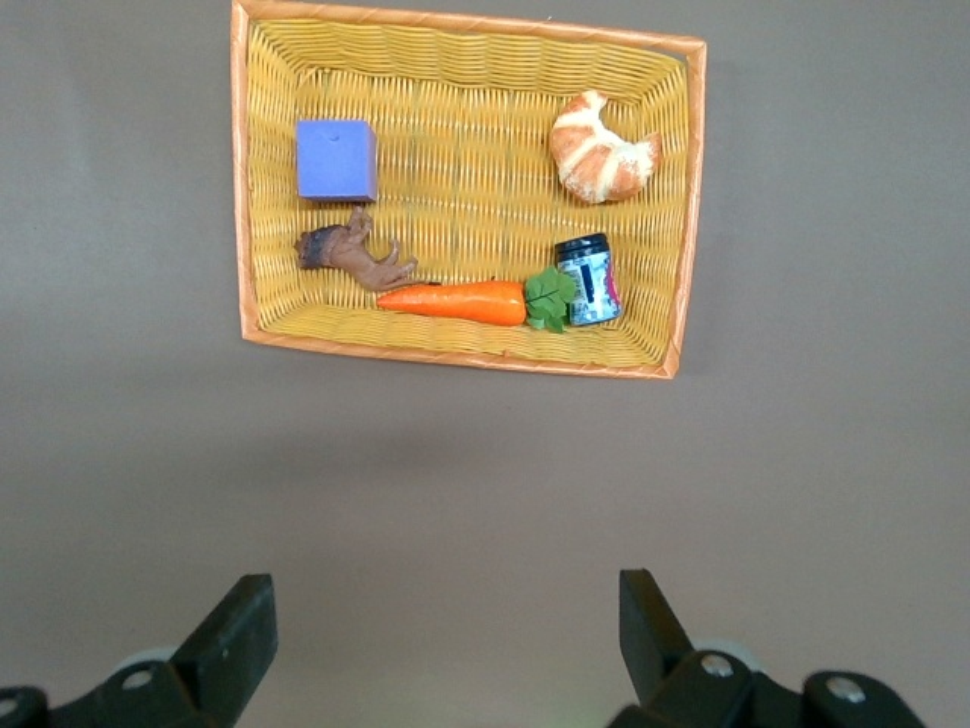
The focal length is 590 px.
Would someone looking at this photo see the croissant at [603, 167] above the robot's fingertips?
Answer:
yes
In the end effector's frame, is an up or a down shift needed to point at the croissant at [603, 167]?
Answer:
up
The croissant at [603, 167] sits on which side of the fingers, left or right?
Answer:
right
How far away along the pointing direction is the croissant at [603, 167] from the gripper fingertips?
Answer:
36.5 cm
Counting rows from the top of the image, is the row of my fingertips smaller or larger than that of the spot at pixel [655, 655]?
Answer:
smaller
